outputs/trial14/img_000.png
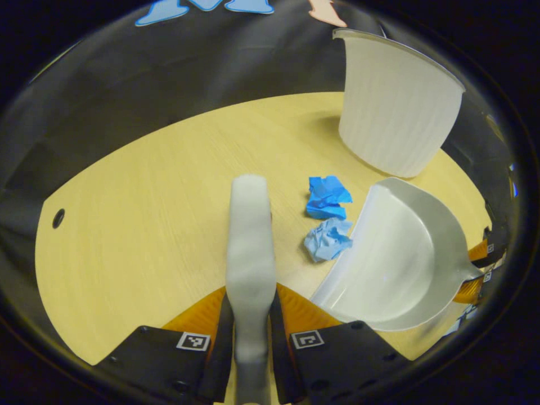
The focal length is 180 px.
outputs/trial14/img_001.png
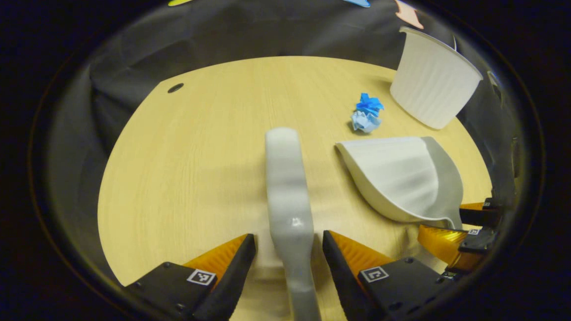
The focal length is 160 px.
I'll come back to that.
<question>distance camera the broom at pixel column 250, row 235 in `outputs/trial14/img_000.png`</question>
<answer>12.9 cm</answer>
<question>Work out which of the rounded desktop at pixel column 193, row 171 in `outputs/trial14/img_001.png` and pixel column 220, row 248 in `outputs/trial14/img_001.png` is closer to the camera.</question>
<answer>pixel column 220, row 248 in `outputs/trial14/img_001.png`</answer>
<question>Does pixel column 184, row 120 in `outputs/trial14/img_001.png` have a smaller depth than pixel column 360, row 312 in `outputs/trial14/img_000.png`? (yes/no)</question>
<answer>no</answer>
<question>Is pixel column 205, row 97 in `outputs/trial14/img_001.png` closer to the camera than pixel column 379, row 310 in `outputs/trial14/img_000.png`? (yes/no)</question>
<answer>no</answer>
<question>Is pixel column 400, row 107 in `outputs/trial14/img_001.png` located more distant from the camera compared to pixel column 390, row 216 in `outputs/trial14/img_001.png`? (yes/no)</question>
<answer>yes</answer>
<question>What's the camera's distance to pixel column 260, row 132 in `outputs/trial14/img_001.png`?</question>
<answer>24.4 cm</answer>
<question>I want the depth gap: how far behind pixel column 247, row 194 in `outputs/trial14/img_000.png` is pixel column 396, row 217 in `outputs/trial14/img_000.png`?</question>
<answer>6.0 cm</answer>
